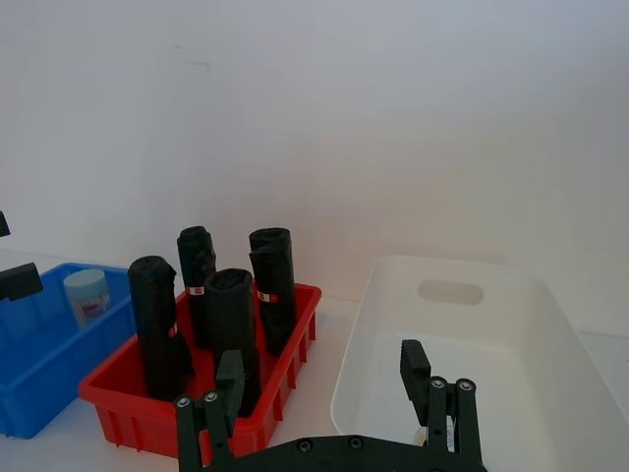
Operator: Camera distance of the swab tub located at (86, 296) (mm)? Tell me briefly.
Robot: Roughly 509mm.
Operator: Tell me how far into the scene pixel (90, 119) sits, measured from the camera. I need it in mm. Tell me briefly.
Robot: Somewhere near 628mm.
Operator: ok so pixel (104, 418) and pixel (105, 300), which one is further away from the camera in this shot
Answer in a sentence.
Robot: That would be pixel (105, 300).
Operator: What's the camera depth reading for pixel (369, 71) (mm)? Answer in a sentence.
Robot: Its depth is about 485mm.
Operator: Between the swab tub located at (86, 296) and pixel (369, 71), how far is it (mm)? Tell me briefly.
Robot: Best guess: 469mm.
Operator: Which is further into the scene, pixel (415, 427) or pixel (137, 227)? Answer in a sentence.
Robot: That's pixel (137, 227).
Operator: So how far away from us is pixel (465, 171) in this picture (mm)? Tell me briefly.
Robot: Close to 497mm.
